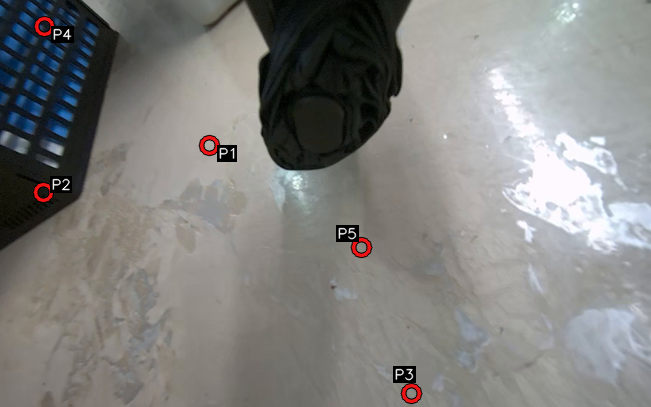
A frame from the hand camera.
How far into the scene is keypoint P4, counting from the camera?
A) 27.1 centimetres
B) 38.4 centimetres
A)
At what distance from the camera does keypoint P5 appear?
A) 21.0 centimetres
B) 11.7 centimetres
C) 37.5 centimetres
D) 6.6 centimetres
B)
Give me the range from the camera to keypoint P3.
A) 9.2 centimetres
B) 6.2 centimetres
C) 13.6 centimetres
A)
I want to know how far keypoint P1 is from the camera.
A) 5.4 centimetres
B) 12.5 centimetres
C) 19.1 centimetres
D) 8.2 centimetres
C)
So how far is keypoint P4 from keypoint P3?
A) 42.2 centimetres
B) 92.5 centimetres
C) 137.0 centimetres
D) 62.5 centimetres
A)
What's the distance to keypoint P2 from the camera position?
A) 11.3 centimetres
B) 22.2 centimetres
B)
